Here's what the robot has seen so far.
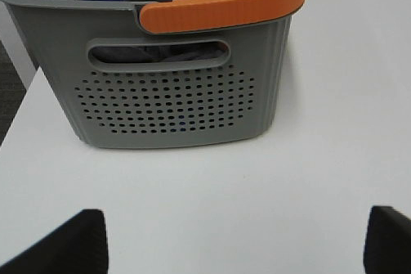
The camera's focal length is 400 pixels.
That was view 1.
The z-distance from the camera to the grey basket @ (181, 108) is 40.4 centimetres.
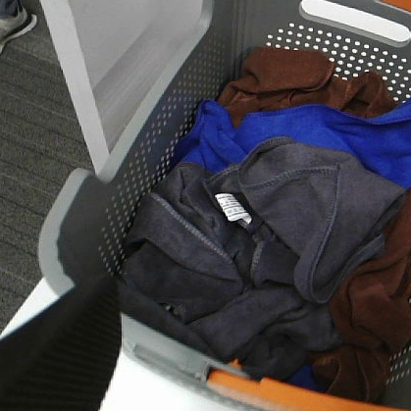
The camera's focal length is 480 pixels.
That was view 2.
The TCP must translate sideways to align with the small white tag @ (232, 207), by 2.6 centimetres left.
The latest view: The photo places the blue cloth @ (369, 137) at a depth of 50.7 centimetres.
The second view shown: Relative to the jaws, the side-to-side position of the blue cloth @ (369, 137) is 11.1 centimetres right.
